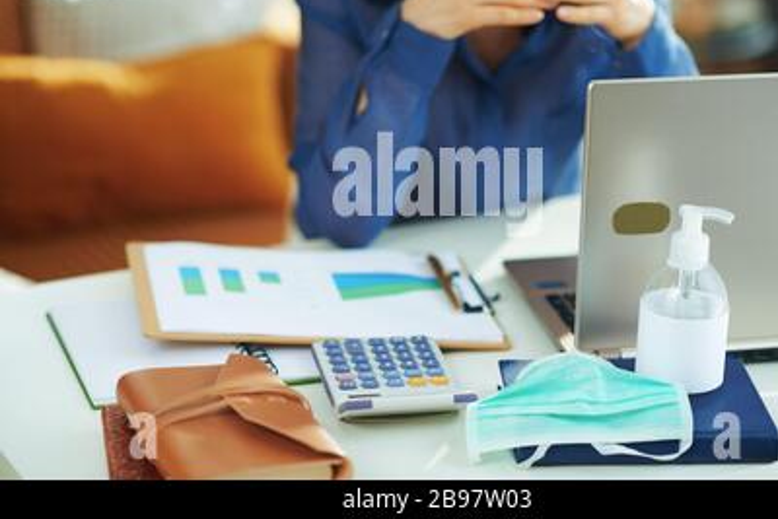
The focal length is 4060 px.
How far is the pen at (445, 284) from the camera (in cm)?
348.6
